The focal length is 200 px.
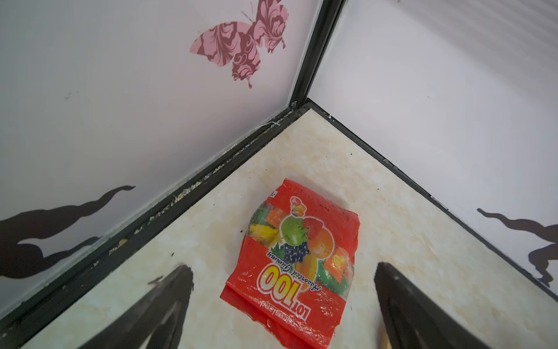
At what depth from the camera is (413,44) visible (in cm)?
34.2

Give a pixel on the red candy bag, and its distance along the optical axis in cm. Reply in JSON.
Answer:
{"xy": [297, 260], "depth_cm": 24.4}

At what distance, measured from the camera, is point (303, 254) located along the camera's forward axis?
24.8 cm

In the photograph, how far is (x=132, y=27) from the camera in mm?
162

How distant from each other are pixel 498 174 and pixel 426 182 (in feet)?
0.374

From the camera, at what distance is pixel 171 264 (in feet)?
0.810

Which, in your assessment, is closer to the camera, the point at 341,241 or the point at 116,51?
the point at 116,51

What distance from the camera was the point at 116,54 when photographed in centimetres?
16.5

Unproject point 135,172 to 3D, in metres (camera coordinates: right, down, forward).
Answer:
(-0.197, 0.008, 0.261)

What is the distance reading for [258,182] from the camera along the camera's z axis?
337 mm

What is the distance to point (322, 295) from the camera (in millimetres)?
231

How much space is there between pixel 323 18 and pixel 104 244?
0.493 m

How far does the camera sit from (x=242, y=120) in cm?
38.9

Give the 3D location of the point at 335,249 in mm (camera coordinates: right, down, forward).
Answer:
(70, 103, 256)

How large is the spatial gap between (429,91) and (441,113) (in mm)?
48

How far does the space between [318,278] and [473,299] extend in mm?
301

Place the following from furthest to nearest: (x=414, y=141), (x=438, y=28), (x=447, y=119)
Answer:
(x=414, y=141), (x=447, y=119), (x=438, y=28)

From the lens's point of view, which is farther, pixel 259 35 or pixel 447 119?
pixel 447 119
